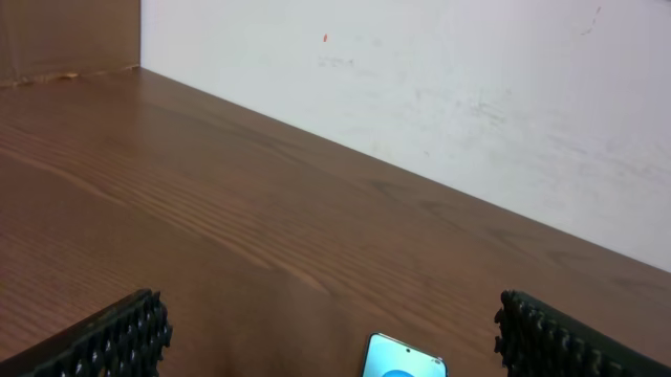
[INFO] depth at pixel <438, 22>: 0.510 meters
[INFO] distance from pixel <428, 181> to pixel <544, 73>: 0.240 meters
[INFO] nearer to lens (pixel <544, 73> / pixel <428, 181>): pixel <544, 73>
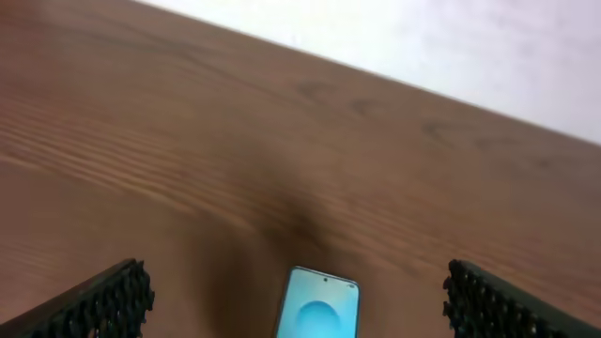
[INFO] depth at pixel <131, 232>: 0.281 meters
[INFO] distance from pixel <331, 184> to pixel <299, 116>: 0.115 meters
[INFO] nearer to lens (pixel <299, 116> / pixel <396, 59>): pixel <299, 116>
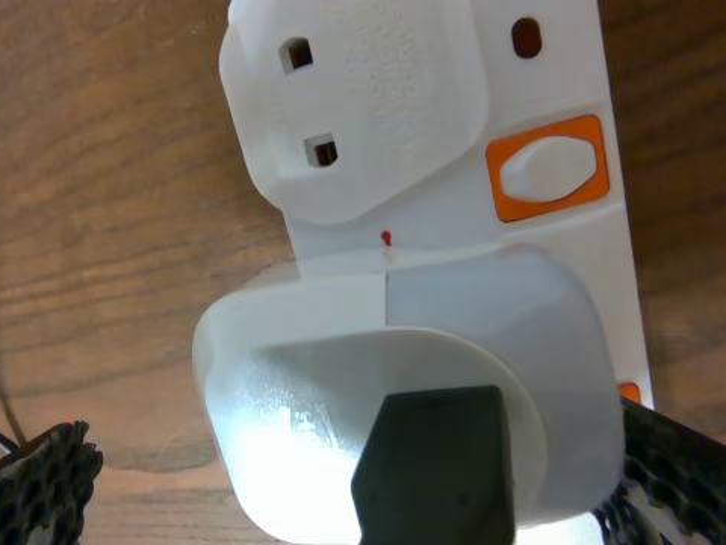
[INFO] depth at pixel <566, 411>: 0.071 meters
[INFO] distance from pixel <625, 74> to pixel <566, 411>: 0.075 meters
